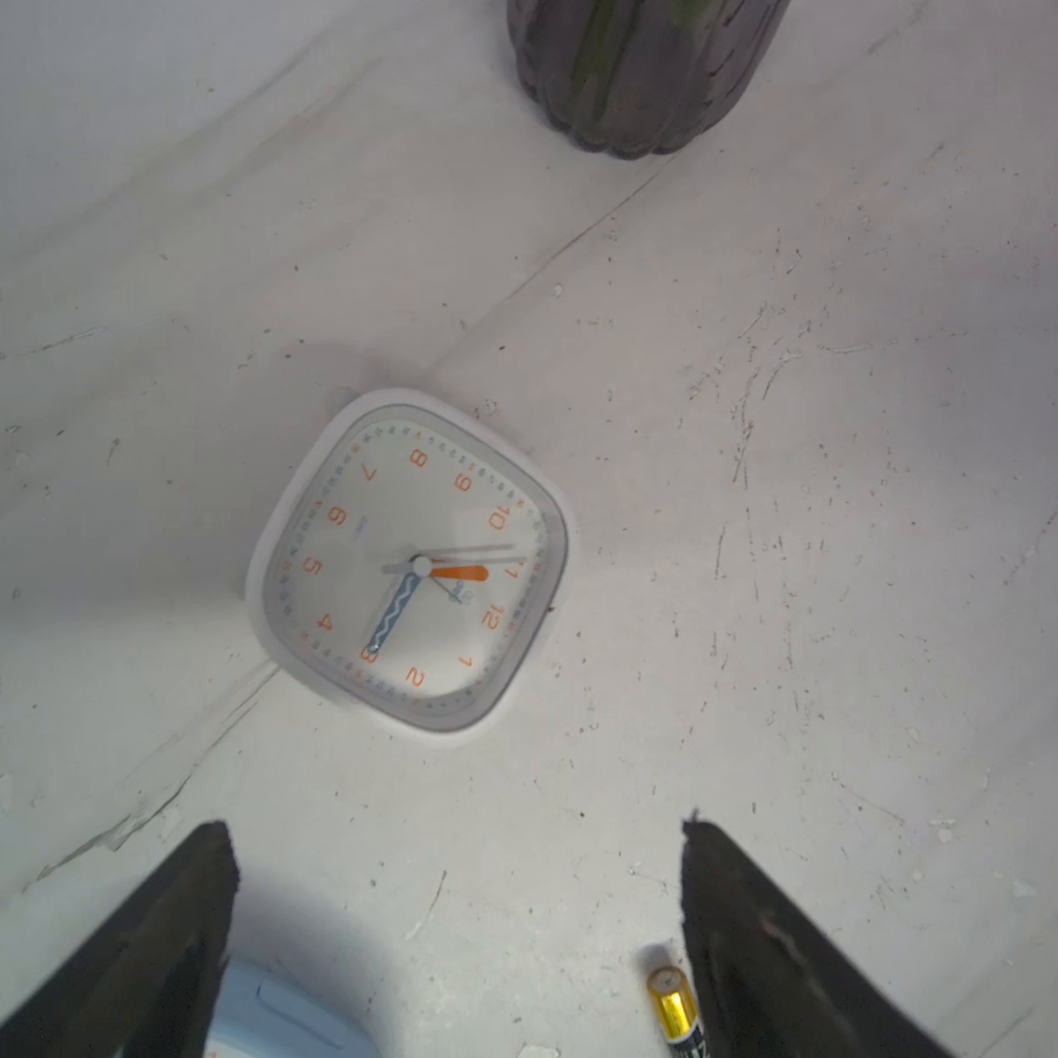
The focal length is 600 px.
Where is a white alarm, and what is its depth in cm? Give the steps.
Position in the image: (408, 567)
Endpoints: (285, 491), (540, 641)
Span in pixels = sqrt((540 - 285)^2 + (641 - 491)^2) = 296 px
True span ≈ 8.7 cm
Distance from the camera = focal length * true span / span in pixels = 600 * 8.7 / 296 = 17.6 cm
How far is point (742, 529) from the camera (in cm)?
23.5
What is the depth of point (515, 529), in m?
0.20
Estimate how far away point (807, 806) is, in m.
0.22
